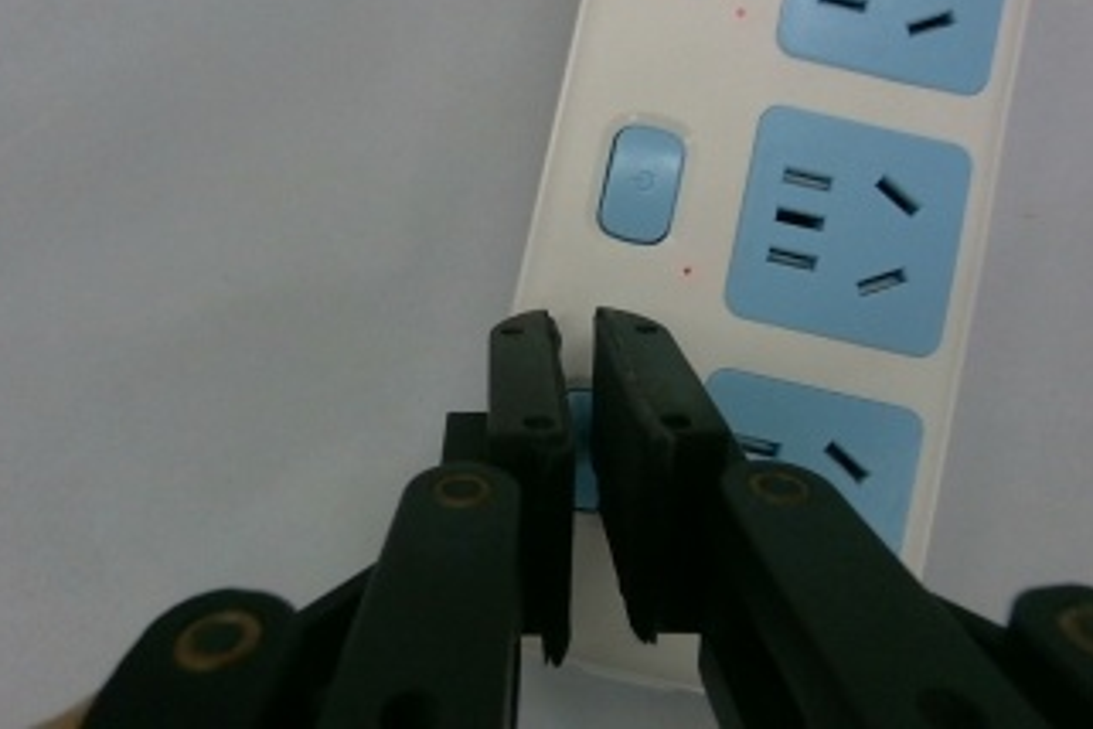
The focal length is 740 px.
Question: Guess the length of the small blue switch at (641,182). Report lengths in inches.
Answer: around 0.7 in

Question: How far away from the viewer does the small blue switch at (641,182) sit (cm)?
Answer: around 11.5 cm

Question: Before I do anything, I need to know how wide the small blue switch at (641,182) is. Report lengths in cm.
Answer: around 1.1 cm

